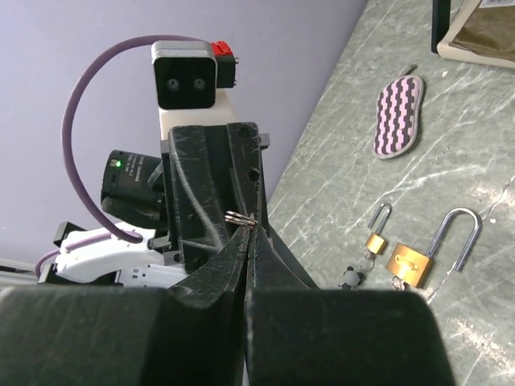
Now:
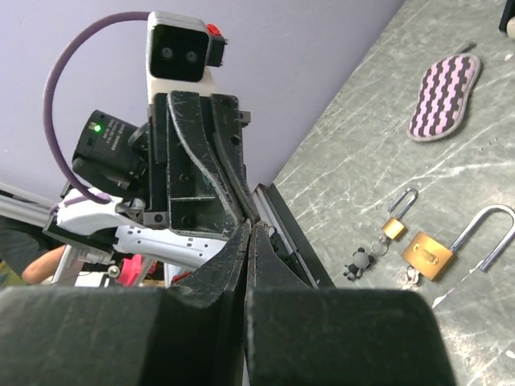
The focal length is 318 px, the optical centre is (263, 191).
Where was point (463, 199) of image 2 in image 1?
[430, 207]
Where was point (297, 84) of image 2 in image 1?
[269, 121]
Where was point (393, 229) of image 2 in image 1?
[375, 244]
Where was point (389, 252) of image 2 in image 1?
[375, 267]
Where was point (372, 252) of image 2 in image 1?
[361, 268]
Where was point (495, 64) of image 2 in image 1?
[435, 81]
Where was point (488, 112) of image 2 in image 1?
[437, 124]
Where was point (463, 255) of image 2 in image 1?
[439, 258]
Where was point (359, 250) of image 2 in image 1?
[348, 269]
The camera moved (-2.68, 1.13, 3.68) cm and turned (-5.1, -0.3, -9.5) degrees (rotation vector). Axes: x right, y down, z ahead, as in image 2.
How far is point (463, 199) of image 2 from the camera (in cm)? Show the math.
In image 1: (430, 207)
Lens distortion: small
Without the rotation = (430, 207) rotated by (5.1, 0.3, 9.5) degrees = (429, 206)
Disparity in x = 429 - 463 = -34 px
Pixels from centre = 429 - 263 = 166 px
Depth = (focal length × move right - pixels from centre × move ahead) / disparity = (318 × (-2.68) - 166 × 3.68) / (-34) = (-852.24 - 610.88) / (-34) = -1463.12 / (-34) = 43.0 cm
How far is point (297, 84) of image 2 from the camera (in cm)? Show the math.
In image 1: (269, 121)
Lens distortion: small
Without the rotation = (269, 121) rotated by (5.1, 0.3, 9.5) degrees = (285, 93)
Disparity in x = 285 - 297 = -12 px
Pixels from centre = 285 - 263 = 22 px
Depth = (focal length × move right - pixels from centre × move ahead) / disparity = (318 × (-2.68) - 22 × 3.68) / (-12) = (-852.24 - 80.96) / (-12) = -933.2 / (-12) = 77.8 cm
